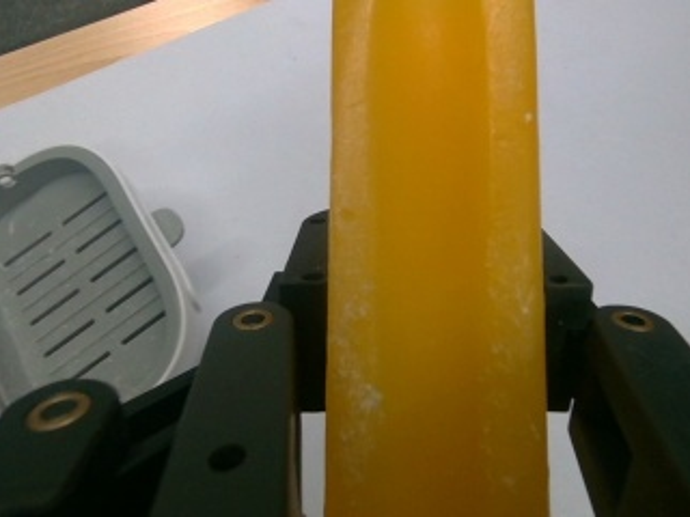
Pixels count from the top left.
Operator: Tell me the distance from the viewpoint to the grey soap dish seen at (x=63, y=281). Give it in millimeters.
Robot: About 216 mm
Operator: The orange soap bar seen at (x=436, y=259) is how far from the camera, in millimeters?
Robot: About 71 mm
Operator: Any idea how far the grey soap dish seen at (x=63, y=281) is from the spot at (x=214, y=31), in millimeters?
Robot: About 190 mm
